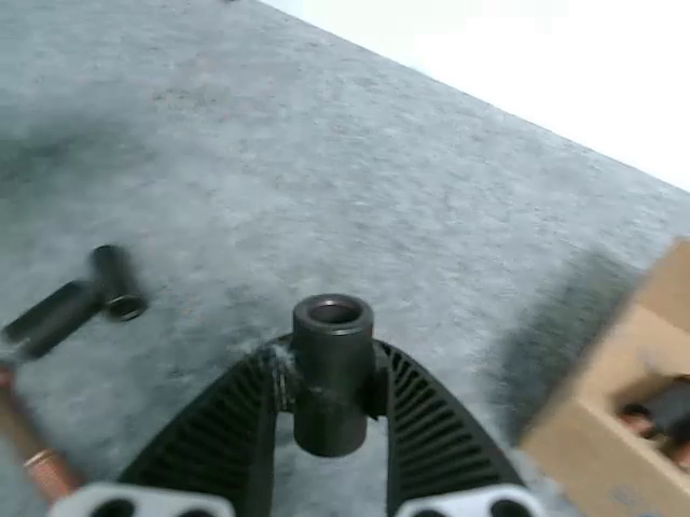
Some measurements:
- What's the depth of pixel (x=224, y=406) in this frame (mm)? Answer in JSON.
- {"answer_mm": 92}
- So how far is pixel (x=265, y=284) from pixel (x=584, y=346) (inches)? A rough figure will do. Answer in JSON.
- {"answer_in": 7}
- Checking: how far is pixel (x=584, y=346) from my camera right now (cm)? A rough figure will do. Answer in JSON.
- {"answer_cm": 26}
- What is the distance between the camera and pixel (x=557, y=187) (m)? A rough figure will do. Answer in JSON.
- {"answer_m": 0.36}
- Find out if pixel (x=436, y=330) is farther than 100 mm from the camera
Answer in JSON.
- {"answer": true}
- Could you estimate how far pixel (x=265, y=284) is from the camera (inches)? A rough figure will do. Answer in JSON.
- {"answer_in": 10}
